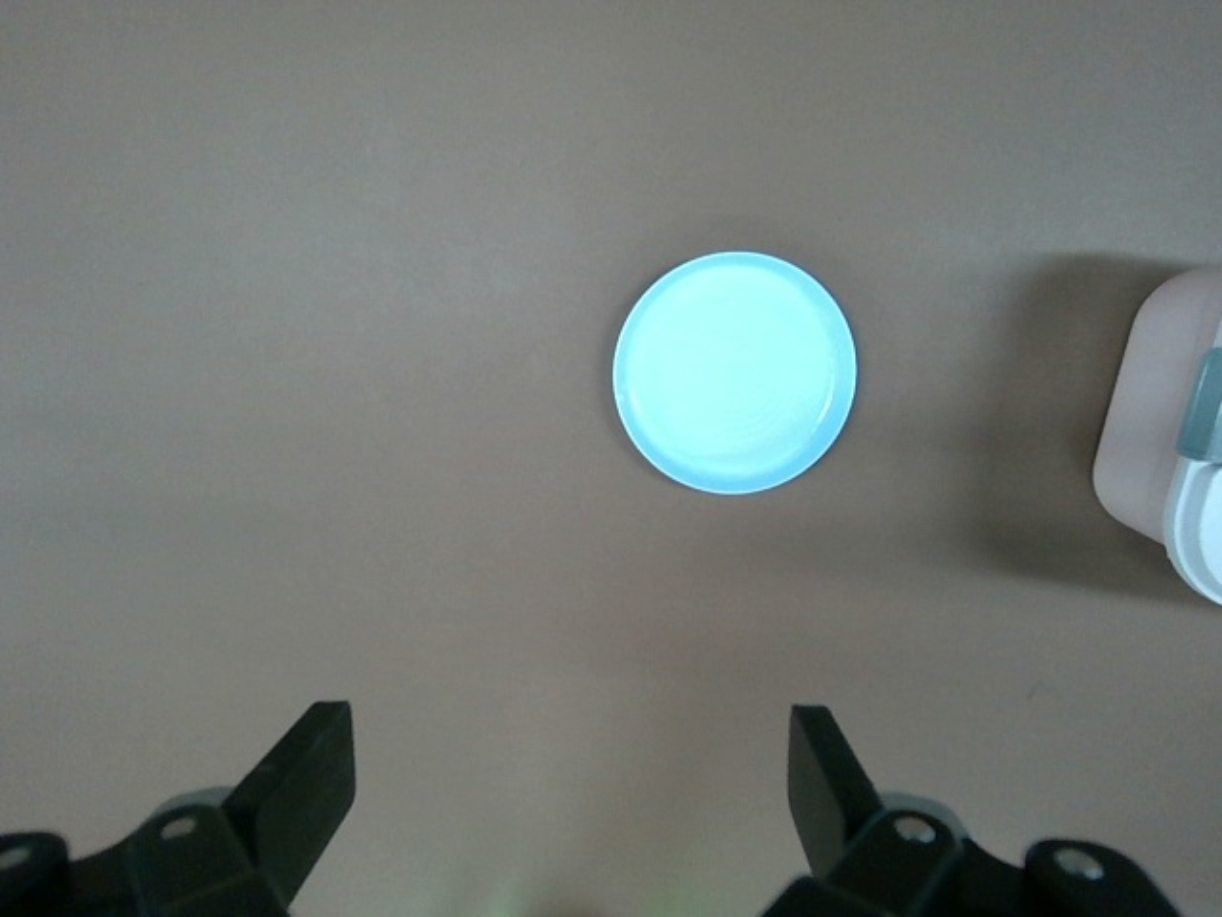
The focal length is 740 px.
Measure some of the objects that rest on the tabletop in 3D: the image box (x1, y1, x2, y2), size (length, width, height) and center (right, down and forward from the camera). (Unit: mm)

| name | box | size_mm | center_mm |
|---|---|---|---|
| light blue round plate | [613, 252, 857, 495] | [181, 181, 15] | [96, -65, 581] |

